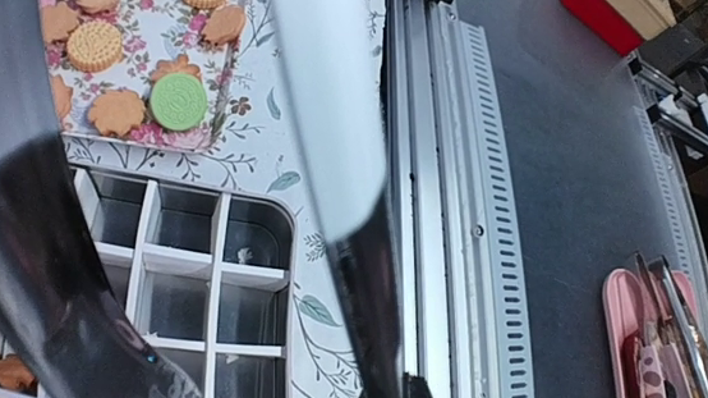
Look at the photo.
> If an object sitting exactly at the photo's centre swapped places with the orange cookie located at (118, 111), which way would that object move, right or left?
left
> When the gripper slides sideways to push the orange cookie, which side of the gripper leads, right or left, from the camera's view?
left
